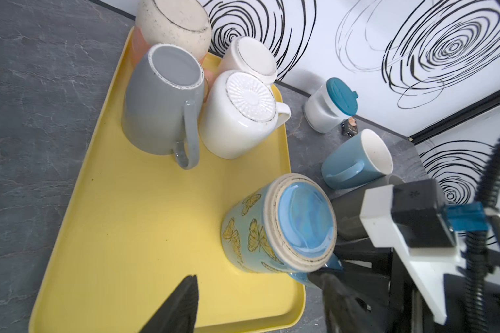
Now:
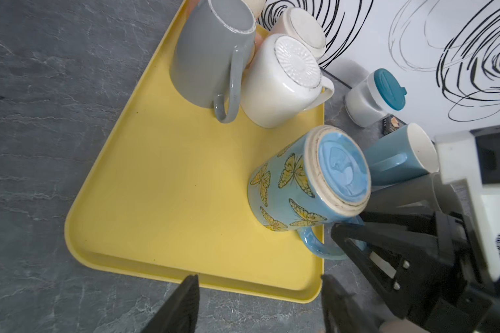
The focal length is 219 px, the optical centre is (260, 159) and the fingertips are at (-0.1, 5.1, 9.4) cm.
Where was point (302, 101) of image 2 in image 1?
[261, 134]
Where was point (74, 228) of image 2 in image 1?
[39, 327]
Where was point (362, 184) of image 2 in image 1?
[326, 230]
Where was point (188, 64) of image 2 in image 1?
[139, 121]
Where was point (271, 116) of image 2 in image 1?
[233, 149]
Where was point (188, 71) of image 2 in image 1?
[141, 128]
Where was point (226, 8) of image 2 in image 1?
[170, 67]
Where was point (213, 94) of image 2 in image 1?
[172, 143]
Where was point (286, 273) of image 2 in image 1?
[269, 301]
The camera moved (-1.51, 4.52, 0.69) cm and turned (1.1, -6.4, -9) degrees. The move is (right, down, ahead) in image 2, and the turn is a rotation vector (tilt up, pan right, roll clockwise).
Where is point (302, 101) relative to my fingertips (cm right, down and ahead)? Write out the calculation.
Match in image 1: (261, 134)
Lens distortion: small
Corrected for the turn = (261, 134) rotated by (-1.1, 6.4, 9) degrees = (289, 140)
Shift in y = 140 - 101 = 39 px
Pixels from centre = 140 - 159 = -19 px
Depth = (focal length * move down - pixels from centre * move ahead) / shift = (219 * 4.52 - (-19) * 0.69) / 39 = (989.88 - (-13.11)) / 39 = 1002.99 / 39 = 25.7 cm
Right of the camera: about 4.9 cm
Down from the camera: about -6.4 cm
Offset = (right, down, depth) - fingertips = (4.9, -6.4, 25.7) - (-0.1, 5.1, 9.4) = (5.0, -11.5, 16.3) cm
Between the fingers? no
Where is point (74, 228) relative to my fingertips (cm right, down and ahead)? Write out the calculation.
Match in image 1: (39, 327)
Lens distortion: small, but non-square pixels can throw off triangulation
Estimated depth: about 17.3 cm
Right of the camera: about -14.8 cm
Down from the camera: about 5.1 cm
Offset = (right, down, depth) - fingertips = (-14.8, 5.1, 17.3) - (-0.1, 5.1, 9.4) = (-14.7, 0.0, 7.9) cm
Between the fingers? no
